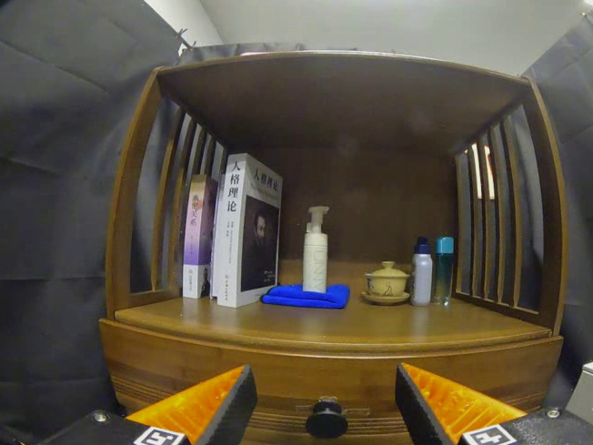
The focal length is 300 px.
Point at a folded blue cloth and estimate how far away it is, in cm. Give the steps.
Position in the image: (305, 296)
Edge pixels: (263, 296), (348, 296)
Size in the image = 348 - 263 = 85 px
Physical size ≈ 14.0 cm
Depth = focal length × physical size / size in the image = 300 × 14.0 / 85 = 49.4 cm
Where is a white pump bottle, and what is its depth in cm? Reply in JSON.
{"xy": [316, 251], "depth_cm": 52.8}
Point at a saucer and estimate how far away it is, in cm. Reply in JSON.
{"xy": [386, 298], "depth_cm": 49.0}
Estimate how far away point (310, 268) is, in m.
0.528
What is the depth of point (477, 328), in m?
0.315
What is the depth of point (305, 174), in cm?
64.9
